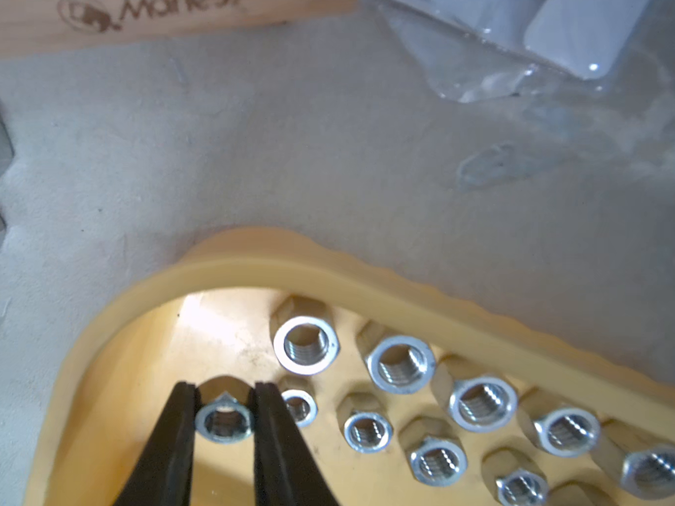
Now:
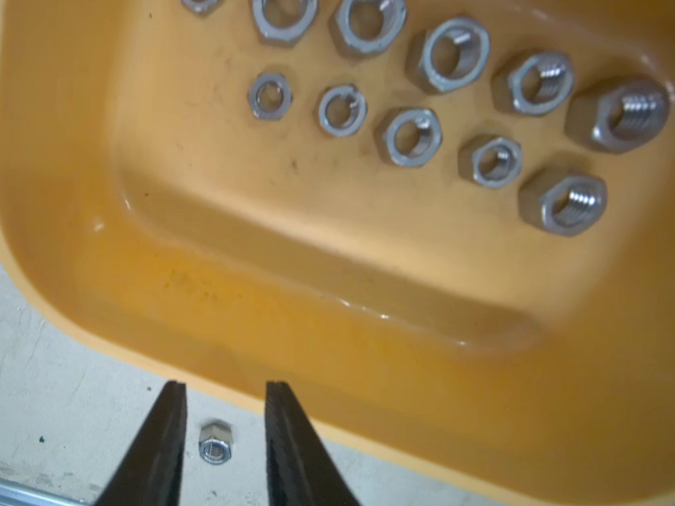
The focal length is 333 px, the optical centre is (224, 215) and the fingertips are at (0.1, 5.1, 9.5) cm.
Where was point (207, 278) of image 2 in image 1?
out of view
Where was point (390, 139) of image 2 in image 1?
[417, 461]
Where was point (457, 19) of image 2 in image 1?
[486, 385]
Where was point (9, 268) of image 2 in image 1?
out of view
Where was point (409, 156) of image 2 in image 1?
[436, 478]
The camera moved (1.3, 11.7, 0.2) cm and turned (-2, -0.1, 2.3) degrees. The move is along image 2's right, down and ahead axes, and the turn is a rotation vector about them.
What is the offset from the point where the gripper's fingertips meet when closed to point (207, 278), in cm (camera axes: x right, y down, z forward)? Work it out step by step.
Same point in image 1: out of view, so can't triangulate
Depth by eye ≈ 15.5 cm
Right of the camera ≈ -0.8 cm
Down from the camera ≈ 2.7 cm
From the fingertips = (right, down, depth) − fingertips = (-0.8, 2.7, 15.5) − (0.1, 5.1, 9.5) = (-0.9, -2.4, 6.0) cm
Between the fingers? no
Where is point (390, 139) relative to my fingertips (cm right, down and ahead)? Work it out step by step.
Same point in image 1: (417, 461)
Lens distortion: small
Corrected for the turn = (417, 461) rotated by (2, 0.1, -2.3) degrees = (422, 436)
Parallax in y = 436 − 139 = 297 px
Pixels from centre = 436 − 215 = 221 px
Depth = (focal length × move down − pixels from centre × move ahead) / parallax = (333 × 11.7 − 221 × 0.2) / 297 = (3896.1 − 44.2) / 297 = 3851.9 / 297 = 13.0 cm
Right of the camera ≈ 6.5 cm
Down from the camera ≈ -2.8 cm
From the fingertips = (right, down, depth) − fingertips = (6.5, -2.8, 13.0) − (0.1, 5.1, 9.5) = (6.4, -7.9, 3.5) cm
Between the fingers? no
